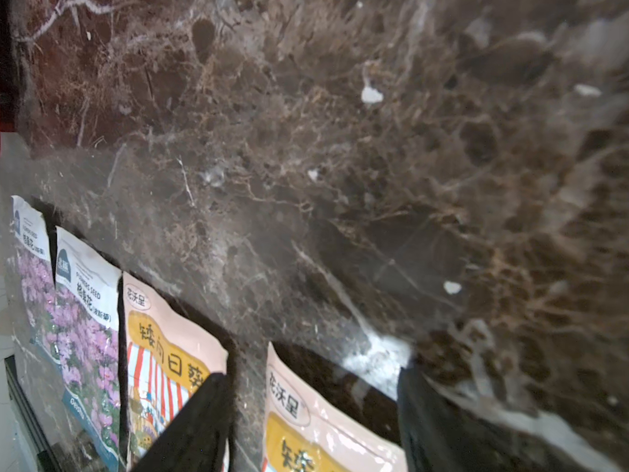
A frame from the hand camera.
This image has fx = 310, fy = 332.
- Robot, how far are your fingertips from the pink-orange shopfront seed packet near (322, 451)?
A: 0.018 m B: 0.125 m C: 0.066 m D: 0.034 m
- D
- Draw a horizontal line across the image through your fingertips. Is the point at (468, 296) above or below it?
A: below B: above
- B
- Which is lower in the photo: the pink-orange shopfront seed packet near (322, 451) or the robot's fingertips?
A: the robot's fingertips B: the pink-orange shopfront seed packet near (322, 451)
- B
